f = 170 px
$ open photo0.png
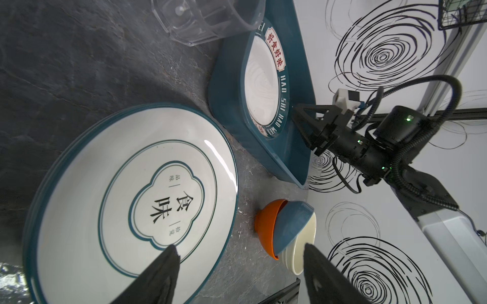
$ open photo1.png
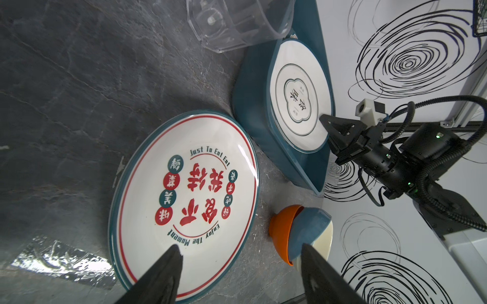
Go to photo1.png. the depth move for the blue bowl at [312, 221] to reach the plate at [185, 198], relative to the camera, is closer
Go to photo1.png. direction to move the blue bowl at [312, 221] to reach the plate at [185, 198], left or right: left
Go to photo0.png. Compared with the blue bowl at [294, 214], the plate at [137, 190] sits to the left in the photo.
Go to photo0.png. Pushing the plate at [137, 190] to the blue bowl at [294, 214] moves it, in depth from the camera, farther
